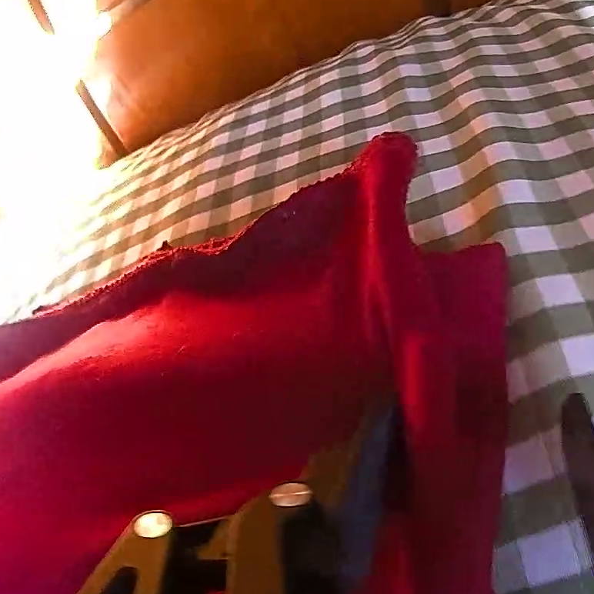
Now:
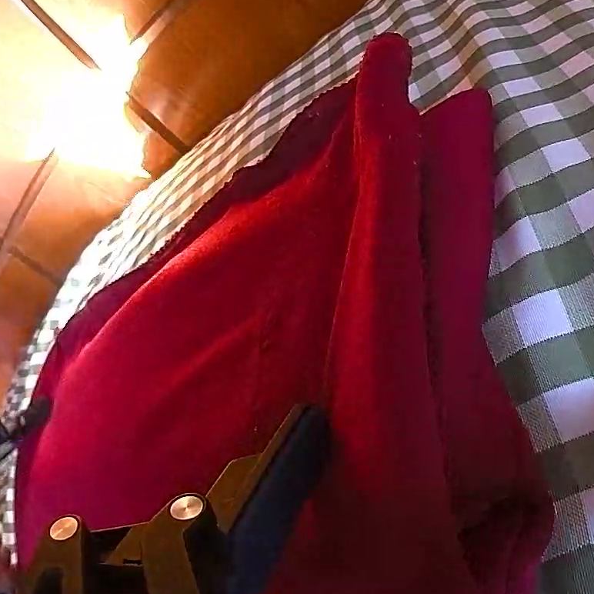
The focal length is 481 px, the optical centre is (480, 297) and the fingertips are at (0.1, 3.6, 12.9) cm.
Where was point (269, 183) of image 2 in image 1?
[236, 286]
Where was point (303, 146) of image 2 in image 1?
[281, 253]
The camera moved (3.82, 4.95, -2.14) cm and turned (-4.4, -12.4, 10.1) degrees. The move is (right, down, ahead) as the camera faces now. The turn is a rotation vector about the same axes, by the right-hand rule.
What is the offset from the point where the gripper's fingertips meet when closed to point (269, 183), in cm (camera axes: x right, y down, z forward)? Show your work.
Same point in image 1: (236, 286)
Lens distortion: too large to triangulate
Estimated depth ≈ 22.1 cm
Right of the camera ≈ -10.6 cm
Down from the camera ≈ -5.7 cm
From the fingertips = (right, down, depth) - fingertips = (-10.6, -5.7, 22.1) - (0.1, 3.6, 12.9) = (-10.7, -9.3, 9.2) cm
Between the fingers? no
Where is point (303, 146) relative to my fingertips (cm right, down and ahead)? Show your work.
Same point in image 1: (281, 253)
Lens distortion: too large to triangulate
Estimated depth ≈ 22.1 cm
Right of the camera ≈ -8.9 cm
Down from the camera ≈ -7.6 cm
From the fingertips = (right, down, depth) - fingertips = (-8.9, -7.6, 22.1) - (0.1, 3.6, 12.9) = (-9.0, -11.2, 9.2) cm
Between the fingers? no
